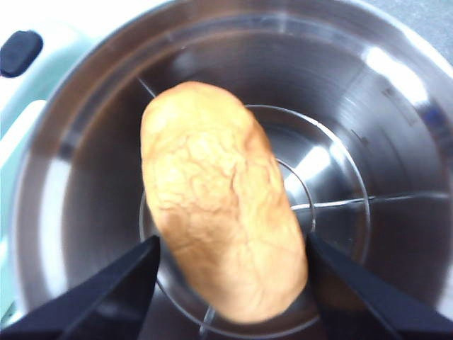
1. What's the offset between my fingertips and the orange-brown wrinkled potato near (225, 219), per axis of my own frame in inches? Reply in plain English.
It needs 0.1 in left, 0.8 in up and 0.6 in back.
